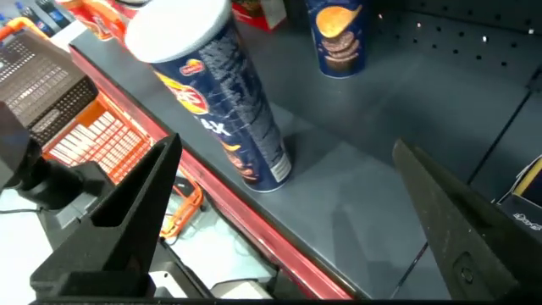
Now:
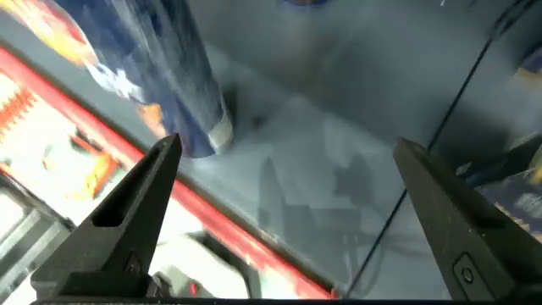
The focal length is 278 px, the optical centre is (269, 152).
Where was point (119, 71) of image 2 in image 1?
[220, 124]
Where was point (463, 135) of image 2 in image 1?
[502, 174]
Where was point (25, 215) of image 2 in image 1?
hidden
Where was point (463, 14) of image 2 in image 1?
[498, 69]
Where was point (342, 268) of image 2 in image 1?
[381, 287]
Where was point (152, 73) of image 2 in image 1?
[238, 125]
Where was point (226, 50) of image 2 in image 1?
[290, 108]
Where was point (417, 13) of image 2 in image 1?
[454, 70]
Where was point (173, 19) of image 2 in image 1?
[251, 94]
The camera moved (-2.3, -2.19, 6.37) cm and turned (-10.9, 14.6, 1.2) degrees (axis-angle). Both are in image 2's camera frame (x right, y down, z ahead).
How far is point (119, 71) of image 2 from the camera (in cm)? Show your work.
Match in image 1: (220, 124)
Lens distortion: small
Without the rotation = (220, 124) rotated by (10.9, -14.6, -1.2) degrees = (137, 66)
Parallax in x = 137 - 119 = 18 px
Pixels from centre = 137 - 269 = -132 px
Depth = (focal length * move right - pixels from centre * move ahead) / parallax = (278 * (-2.3) - (-132) * 6.37) / 18 = (-639.4 - (-840.84)) / 18 = 201.44 / 18 = 11.2 cm
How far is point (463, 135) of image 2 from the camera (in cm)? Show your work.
Match in image 1: (502, 174)
Lens distortion: small
Without the rotation = (502, 174) rotated by (10.9, -14.6, -1.2) degrees = (401, 118)
Parallax in x = 401 - 463 = -62 px
Pixels from centre = 401 - 269 = 132 px
Depth = (focal length * move right - pixels from centre * move ahead) / parallax = (278 * (-2.3) - 132 * 6.37) / (-62) = (-639.4 - 840.84) / (-62) = -1480.24 / (-62) = 23.9 cm
